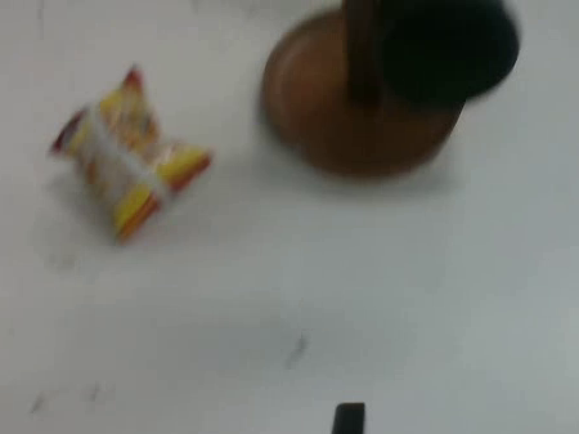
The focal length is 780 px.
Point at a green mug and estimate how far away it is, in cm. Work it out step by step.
Location: (448, 48)
Endpoints: (380, 43), (519, 43)
Size in pixels = 519 − 380 = 139 px
Real size ≈ 8.6 cm
Depth = focal length × real size / size in pixels = 780 × 8.6 / 139 = 48.3 cm
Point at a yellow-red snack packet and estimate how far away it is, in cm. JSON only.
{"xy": [134, 170], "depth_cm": 51.0}
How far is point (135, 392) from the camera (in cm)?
48.3
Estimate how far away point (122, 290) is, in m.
0.514
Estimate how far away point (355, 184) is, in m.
0.563
